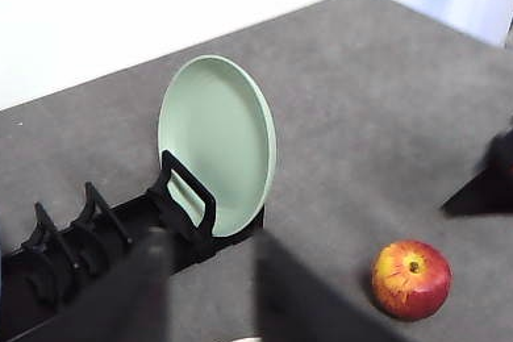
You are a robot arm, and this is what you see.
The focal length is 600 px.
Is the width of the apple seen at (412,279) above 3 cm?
Yes
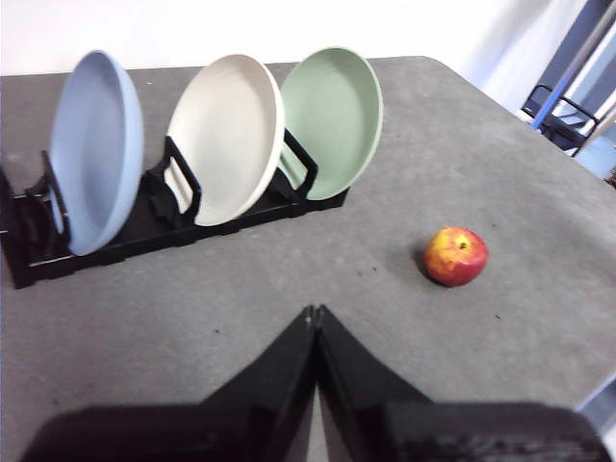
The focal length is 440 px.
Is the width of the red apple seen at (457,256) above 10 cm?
No
